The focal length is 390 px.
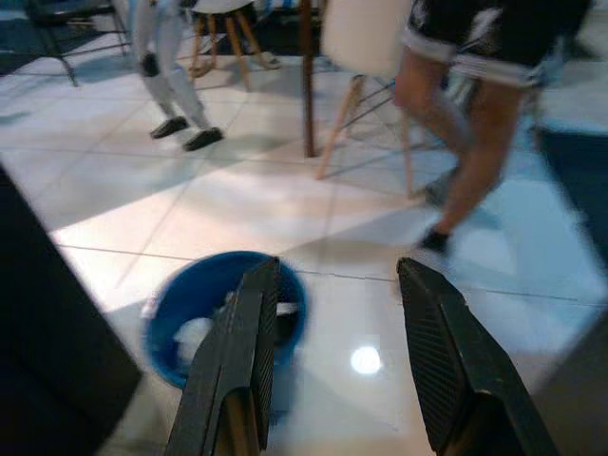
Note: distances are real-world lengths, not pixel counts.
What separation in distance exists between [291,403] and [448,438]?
84.5cm

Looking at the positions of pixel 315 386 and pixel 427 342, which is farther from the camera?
pixel 315 386

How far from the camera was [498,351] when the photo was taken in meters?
0.07

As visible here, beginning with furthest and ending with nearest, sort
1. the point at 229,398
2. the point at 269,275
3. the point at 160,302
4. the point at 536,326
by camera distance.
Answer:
the point at 536,326 → the point at 160,302 → the point at 269,275 → the point at 229,398

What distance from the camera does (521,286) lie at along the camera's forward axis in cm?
102.7

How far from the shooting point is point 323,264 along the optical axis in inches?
44.06

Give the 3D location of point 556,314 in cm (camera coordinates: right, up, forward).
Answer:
(62.5, -22.5, 95.6)

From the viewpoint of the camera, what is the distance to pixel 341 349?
36.18 inches

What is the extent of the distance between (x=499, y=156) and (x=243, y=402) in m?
0.95

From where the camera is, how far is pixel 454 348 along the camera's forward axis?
0.07 metres

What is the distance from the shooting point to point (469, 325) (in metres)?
0.08

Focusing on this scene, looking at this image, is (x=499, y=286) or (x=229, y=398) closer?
(x=229, y=398)

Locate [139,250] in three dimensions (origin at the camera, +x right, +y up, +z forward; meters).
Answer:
(-0.511, -0.080, 1.194)

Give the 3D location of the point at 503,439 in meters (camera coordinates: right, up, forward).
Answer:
(0.033, -0.036, 0.064)

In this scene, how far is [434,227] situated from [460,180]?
167 mm

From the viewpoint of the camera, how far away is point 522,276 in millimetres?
1049

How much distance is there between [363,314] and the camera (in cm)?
98.3

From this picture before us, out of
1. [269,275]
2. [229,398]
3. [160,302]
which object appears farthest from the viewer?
[160,302]

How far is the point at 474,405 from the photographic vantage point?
0.07m

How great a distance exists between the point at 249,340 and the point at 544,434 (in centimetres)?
5.2

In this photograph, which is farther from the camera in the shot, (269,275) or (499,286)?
(499,286)

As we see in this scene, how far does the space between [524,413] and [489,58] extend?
0.85 meters

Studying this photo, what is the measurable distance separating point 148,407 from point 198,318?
9.22 inches
